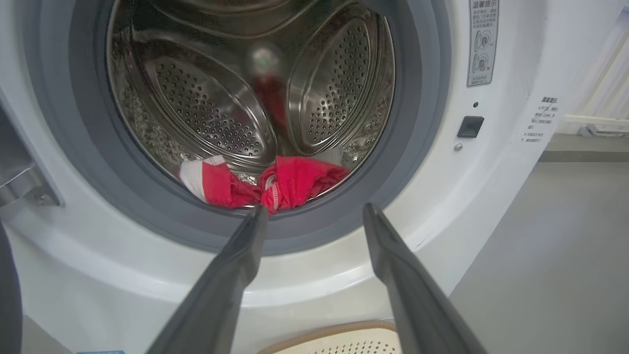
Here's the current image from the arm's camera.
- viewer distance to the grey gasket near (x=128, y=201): 0.221 metres
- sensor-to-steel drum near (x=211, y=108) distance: 0.522 metres
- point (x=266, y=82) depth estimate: 0.494 metres
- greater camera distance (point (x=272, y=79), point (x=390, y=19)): point (x=272, y=79)
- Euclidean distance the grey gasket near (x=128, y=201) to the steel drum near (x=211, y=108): 0.360 metres
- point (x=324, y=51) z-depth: 0.473 metres
